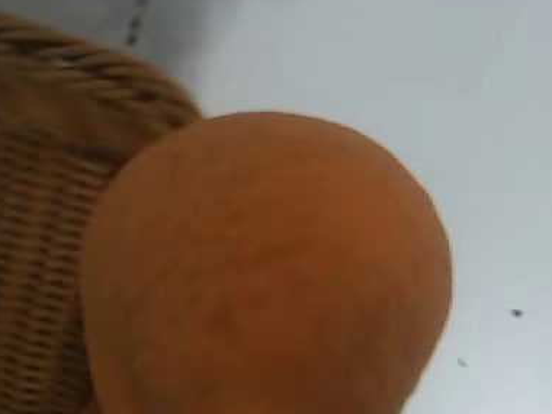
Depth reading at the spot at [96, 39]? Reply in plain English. Somewhere near 298 mm.
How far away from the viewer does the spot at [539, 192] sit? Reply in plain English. The depth is 299 mm.
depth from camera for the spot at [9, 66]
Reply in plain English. About 228 mm from the camera.
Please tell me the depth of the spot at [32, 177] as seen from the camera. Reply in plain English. 292 mm from the camera.
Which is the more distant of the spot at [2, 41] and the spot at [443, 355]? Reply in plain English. The spot at [443, 355] lies farther out.
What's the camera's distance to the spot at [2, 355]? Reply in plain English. 299 mm, roughly.
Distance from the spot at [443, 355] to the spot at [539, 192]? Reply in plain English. 75 mm
